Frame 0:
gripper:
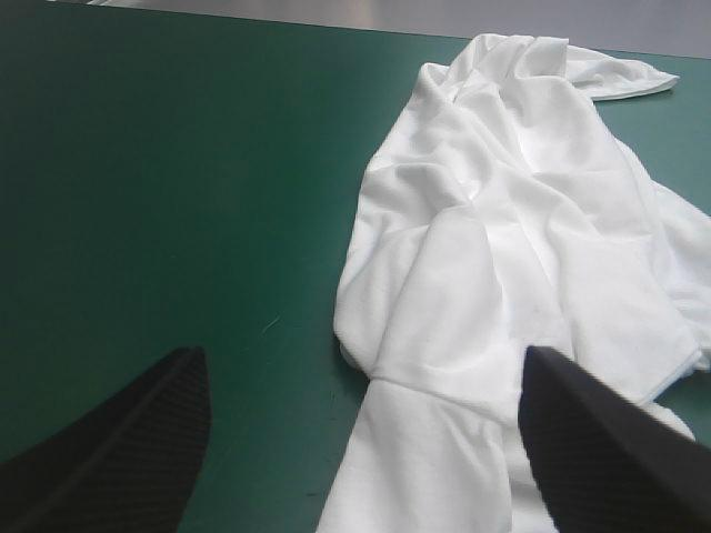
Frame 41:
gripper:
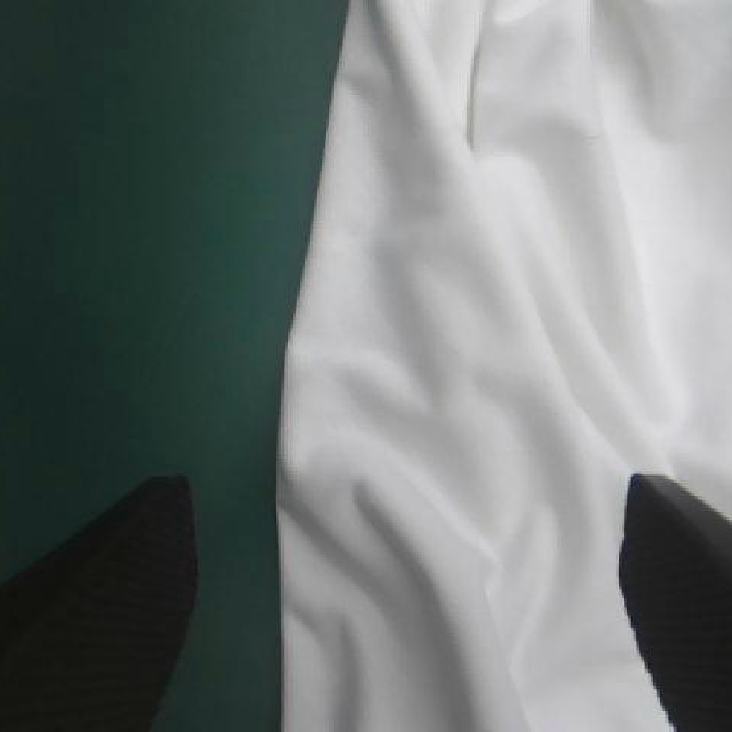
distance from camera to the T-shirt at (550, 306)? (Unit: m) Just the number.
0.237
